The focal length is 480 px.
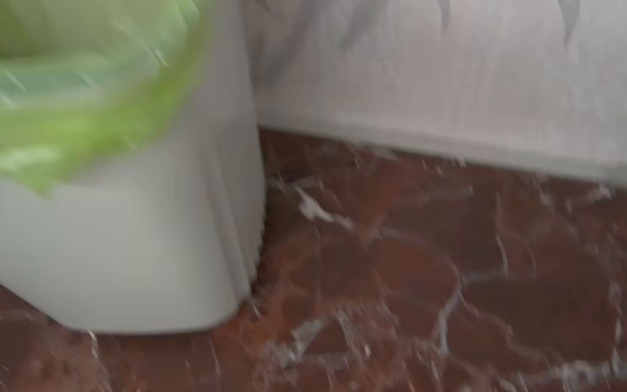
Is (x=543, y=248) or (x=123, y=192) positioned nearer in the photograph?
(x=123, y=192)

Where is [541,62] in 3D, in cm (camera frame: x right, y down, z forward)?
(24.3, -13.1, 49.7)

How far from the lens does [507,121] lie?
56.5cm

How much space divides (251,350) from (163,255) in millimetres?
155

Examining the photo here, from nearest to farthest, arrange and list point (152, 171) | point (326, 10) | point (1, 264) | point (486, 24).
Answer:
1. point (152, 171)
2. point (1, 264)
3. point (486, 24)
4. point (326, 10)

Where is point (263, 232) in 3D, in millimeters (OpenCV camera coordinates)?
(-51, 38, 529)

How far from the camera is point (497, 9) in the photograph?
1.547 feet

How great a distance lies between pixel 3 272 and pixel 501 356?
15.96 inches

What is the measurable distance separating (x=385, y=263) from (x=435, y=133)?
0.638ft

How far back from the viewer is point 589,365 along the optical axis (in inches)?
16.32

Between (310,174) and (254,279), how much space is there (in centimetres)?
14.6

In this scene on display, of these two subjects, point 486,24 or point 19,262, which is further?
point 486,24

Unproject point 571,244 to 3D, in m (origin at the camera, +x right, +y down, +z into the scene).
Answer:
(0.274, 0.049, 0.487)

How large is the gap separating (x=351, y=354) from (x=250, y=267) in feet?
0.395

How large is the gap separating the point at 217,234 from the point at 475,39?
332mm

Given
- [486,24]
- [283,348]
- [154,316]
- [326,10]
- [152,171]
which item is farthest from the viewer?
[326,10]

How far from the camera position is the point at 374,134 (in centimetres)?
60.0

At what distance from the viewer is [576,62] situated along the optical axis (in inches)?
19.11

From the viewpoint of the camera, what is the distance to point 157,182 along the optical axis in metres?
0.285

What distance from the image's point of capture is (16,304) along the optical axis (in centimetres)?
50.6

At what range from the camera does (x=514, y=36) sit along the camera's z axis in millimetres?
485

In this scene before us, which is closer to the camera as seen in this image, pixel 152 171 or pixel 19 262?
pixel 152 171

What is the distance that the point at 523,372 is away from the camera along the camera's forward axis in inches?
16.44
